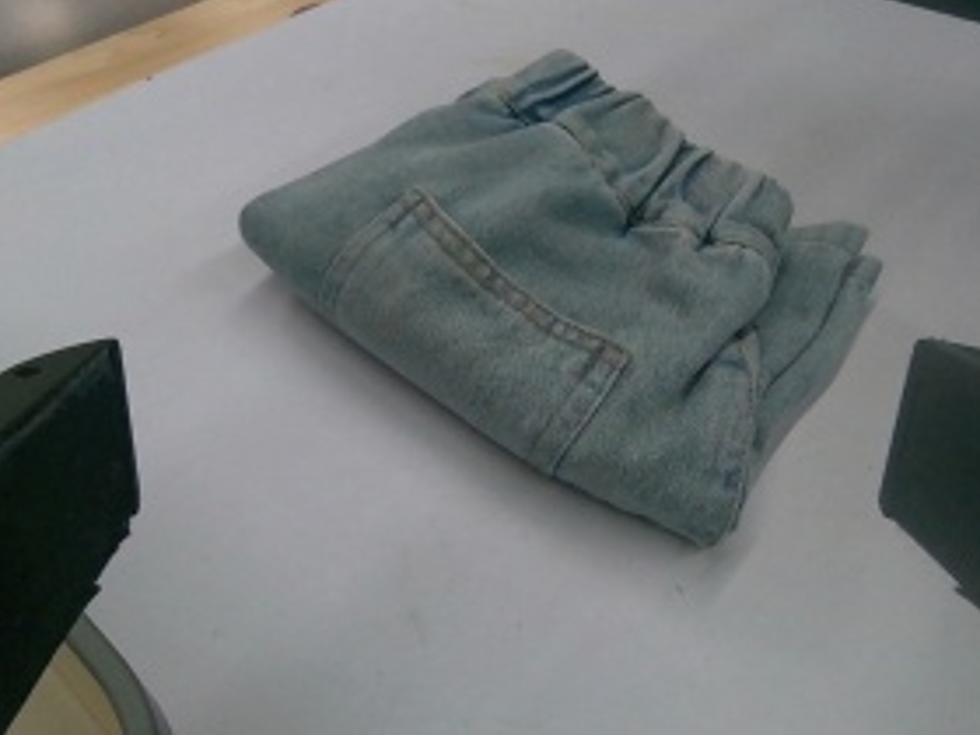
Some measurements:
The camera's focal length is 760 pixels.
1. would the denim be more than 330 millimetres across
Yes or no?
no
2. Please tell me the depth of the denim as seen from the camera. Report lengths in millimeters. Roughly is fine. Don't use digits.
two hundred sixty-three millimetres
